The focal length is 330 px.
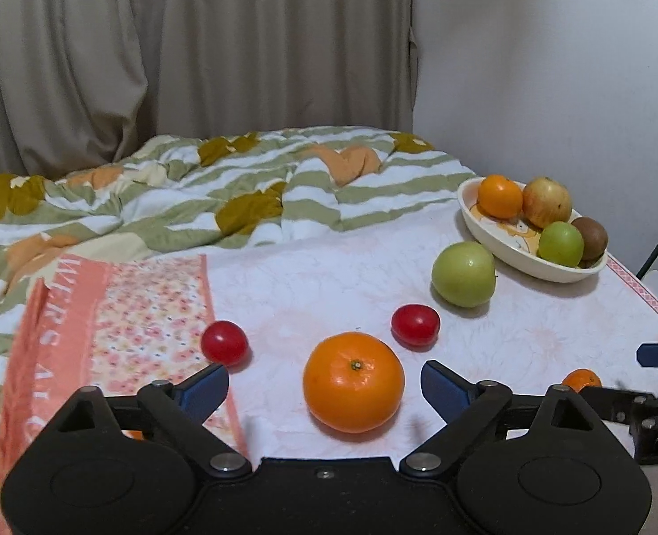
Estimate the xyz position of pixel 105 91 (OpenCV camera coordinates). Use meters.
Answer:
(-0.764, -0.628, 0.838)

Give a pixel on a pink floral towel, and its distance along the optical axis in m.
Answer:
(148, 310), 0.246 m

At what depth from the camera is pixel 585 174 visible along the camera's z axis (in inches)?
27.62

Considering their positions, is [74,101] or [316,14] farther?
[316,14]

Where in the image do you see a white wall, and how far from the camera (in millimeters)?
[548,70], 686 millimeters

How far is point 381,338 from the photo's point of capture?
9.31 inches

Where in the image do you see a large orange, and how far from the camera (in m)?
(353, 382), 0.162 m

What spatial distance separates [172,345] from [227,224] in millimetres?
474

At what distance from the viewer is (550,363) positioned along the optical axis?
21.5 cm

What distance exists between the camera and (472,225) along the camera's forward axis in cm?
31.6

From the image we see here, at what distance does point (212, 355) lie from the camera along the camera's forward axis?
0.657ft

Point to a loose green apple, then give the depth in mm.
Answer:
(464, 274), 237 mm

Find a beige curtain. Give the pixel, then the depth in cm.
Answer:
[192, 61], 101.5 cm

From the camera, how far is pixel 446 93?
1.124m

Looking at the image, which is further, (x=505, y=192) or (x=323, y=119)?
(x=323, y=119)

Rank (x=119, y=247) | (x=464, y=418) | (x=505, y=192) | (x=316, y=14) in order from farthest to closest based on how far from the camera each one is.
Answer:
(x=316, y=14) → (x=119, y=247) → (x=505, y=192) → (x=464, y=418)

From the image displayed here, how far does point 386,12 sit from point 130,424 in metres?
1.584

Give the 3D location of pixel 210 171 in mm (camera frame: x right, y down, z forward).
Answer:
(-340, -282, 890)

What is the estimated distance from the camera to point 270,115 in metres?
1.288

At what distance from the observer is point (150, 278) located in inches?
11.42

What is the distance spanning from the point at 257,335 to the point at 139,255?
476mm

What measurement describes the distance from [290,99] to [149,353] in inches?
51.70

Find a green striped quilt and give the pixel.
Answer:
(237, 194)
